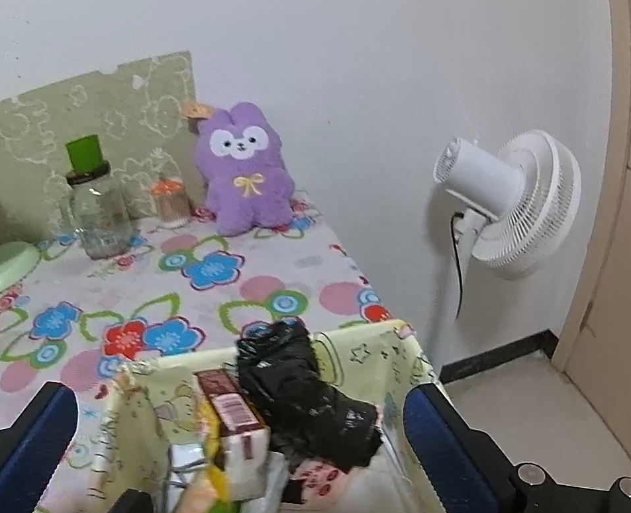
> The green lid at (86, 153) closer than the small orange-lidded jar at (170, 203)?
yes
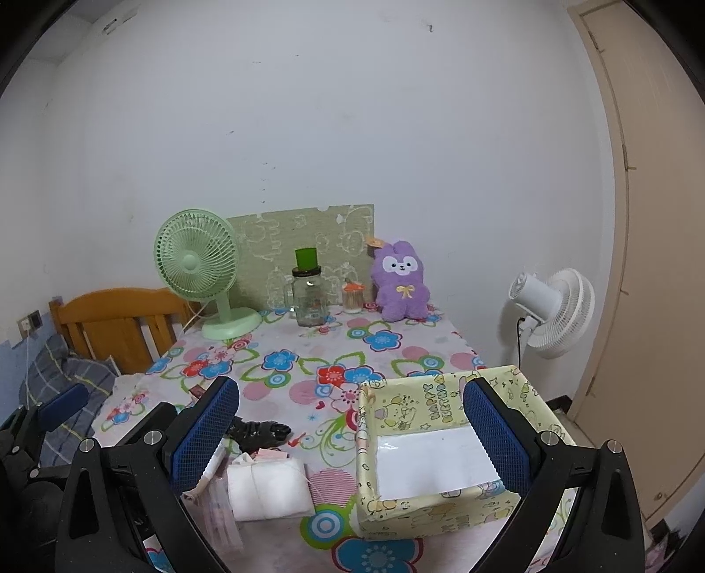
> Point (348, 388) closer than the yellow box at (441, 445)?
no
